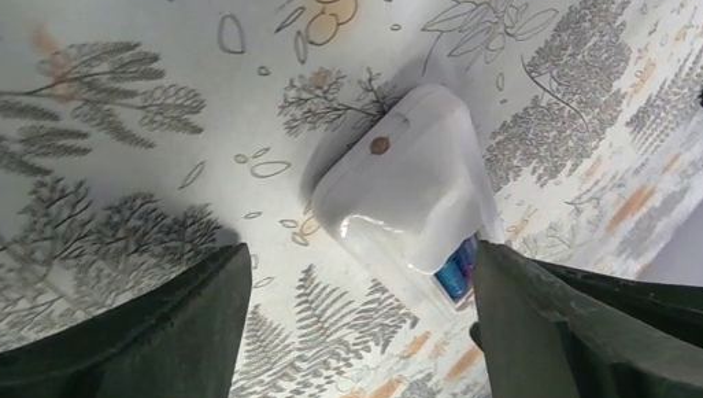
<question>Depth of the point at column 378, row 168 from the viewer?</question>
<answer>The depth is 14.7cm.</answer>
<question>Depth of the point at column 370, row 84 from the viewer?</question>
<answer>The depth is 14.3cm.</answer>
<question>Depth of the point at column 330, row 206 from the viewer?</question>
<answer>The depth is 14.9cm.</answer>
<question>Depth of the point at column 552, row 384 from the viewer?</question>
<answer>The depth is 9.3cm.</answer>
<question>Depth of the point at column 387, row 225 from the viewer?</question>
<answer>The depth is 15.3cm.</answer>
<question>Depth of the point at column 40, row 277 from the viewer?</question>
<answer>The depth is 11.4cm.</answer>
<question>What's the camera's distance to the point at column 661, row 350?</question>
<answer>Roughly 8.0cm from the viewpoint.</answer>
